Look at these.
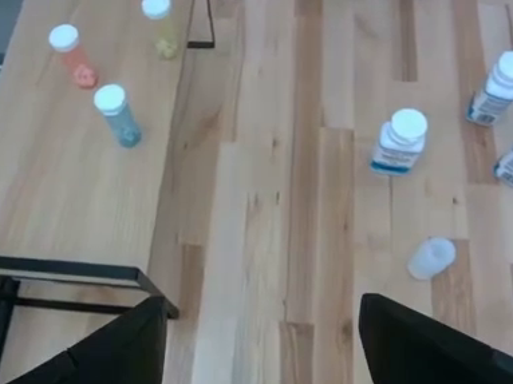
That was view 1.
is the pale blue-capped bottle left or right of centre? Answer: left
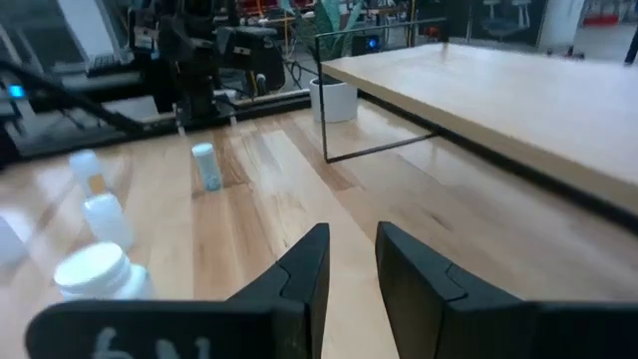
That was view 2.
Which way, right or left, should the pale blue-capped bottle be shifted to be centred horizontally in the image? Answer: right
